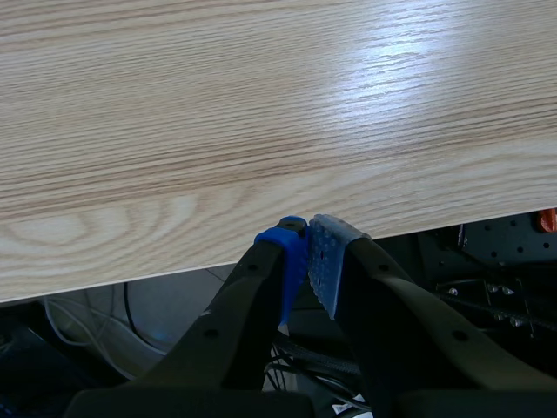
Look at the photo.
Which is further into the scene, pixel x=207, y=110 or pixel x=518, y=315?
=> Pixel x=518, y=315
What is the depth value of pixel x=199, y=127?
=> Approximately 16.4 cm
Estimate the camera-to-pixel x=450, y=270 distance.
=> Approximately 37.2 cm
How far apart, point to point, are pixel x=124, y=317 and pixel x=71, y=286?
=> Approximately 79.6 cm
